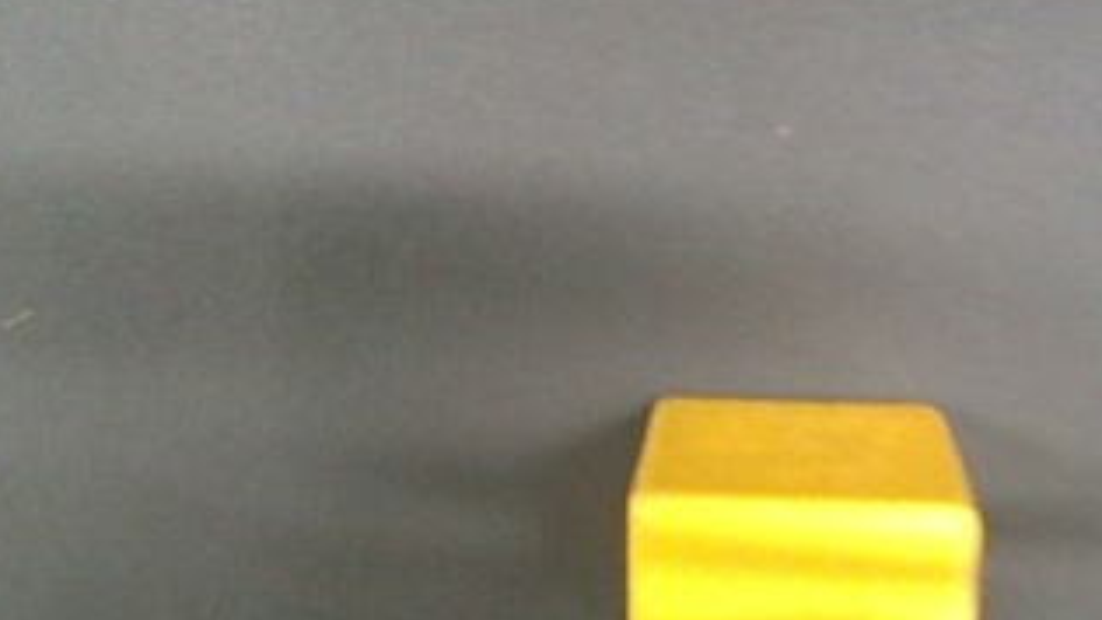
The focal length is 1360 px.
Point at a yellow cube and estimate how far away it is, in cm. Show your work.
Position in the image: (802, 534)
Edges: (632, 602), (975, 611)
Apparent size = √((975 − 632)² + (611 − 602)²) = 343 px
Real size ≈ 4.6 cm
Distance = focal length × real size ÷ apparent size = 1360 × 4.6 ÷ 343 = 18.2 cm
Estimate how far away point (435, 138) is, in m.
0.225
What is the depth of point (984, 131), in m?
0.222
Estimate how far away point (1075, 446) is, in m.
0.231
